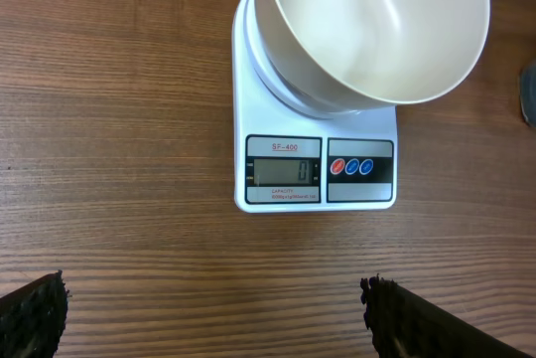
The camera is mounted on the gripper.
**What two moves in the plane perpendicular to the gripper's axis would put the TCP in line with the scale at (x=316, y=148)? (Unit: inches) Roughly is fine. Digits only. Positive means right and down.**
3, 1

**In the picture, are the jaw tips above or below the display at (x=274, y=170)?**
below

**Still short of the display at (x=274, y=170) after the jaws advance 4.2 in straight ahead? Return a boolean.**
true

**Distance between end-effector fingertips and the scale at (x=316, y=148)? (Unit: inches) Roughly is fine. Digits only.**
8

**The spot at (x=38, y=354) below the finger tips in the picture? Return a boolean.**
true

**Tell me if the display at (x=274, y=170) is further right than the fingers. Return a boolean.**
true

